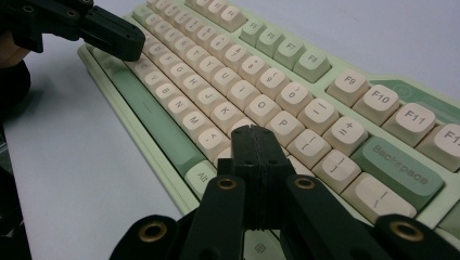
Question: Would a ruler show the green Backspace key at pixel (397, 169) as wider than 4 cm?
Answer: no

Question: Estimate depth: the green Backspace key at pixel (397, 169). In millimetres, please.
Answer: 111

